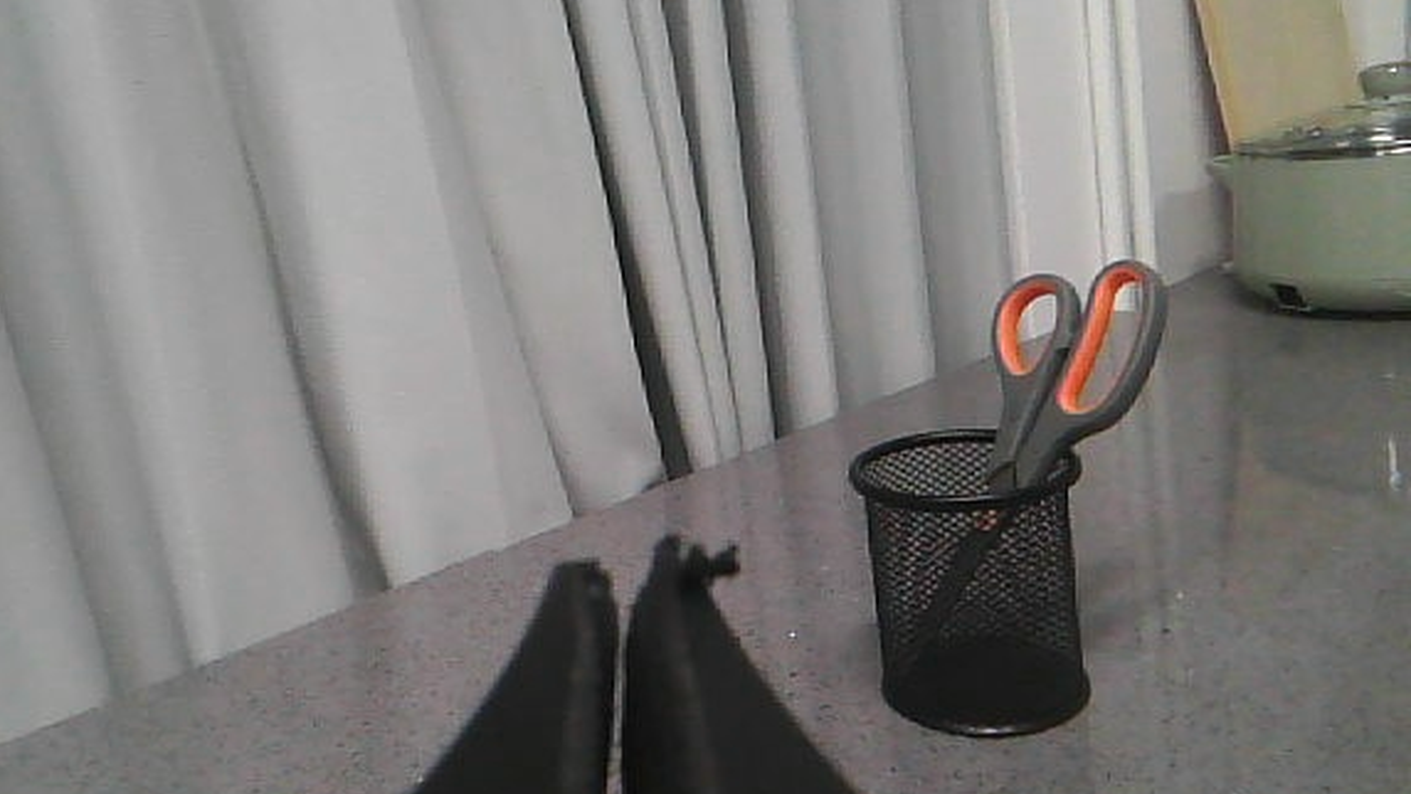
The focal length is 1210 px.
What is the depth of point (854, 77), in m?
0.894
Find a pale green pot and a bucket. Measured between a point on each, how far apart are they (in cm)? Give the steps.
Pale green pot: pixel (1325, 215), depth ≈ 96.9 cm
Bucket: pixel (973, 588), depth ≈ 46.7 cm
Offset across the image ≈ 45.7 cm
Depth offset = 96.9 − 46.7 = 50.2 cm
Straight-line distance = √(offset across the image² + depth offset²) = √(45.7² + 50.2²) = 67.9 cm
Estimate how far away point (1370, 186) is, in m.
0.938
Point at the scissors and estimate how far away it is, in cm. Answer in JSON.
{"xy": [1071, 366], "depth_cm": 48.6}
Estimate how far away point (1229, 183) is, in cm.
106.3
